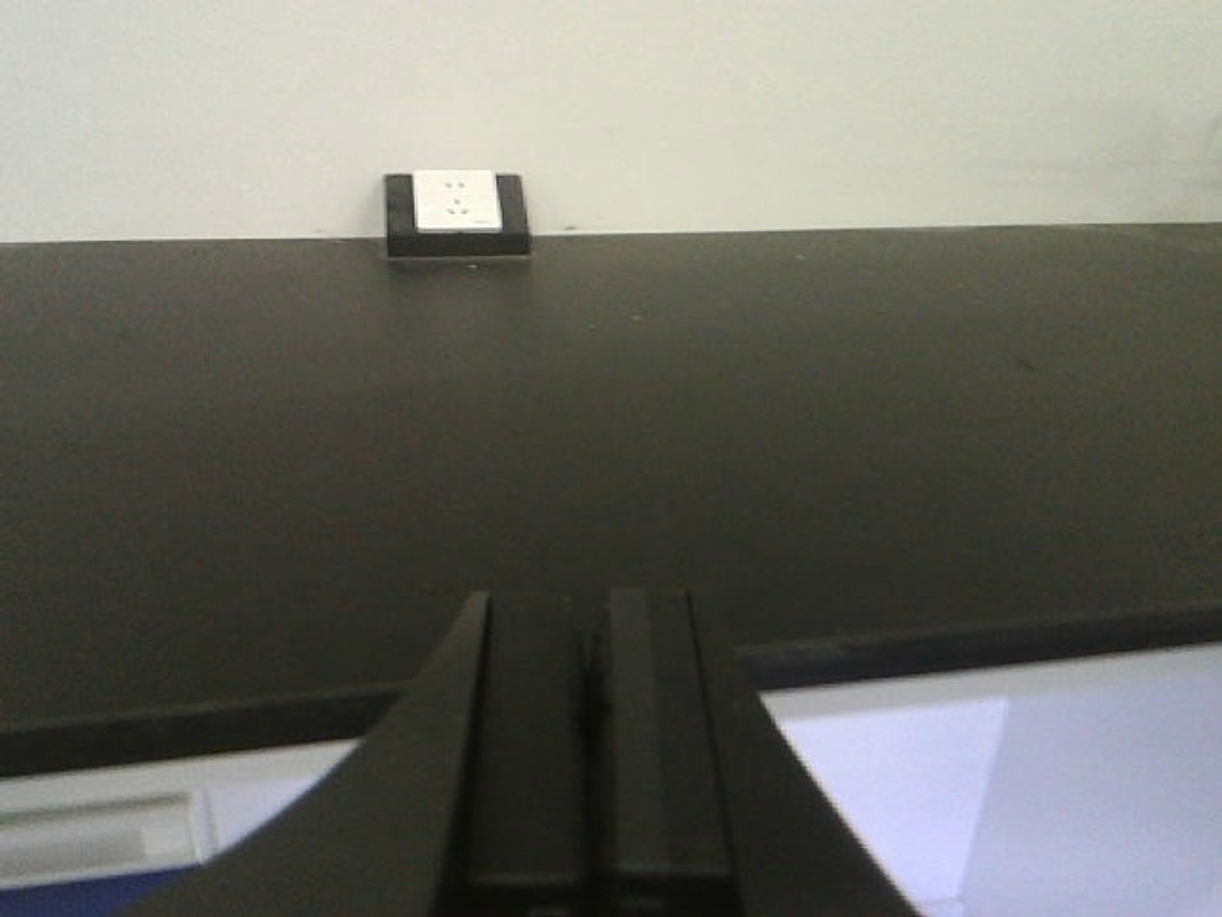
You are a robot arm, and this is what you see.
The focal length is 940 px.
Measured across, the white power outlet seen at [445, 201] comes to 8.6 cm.
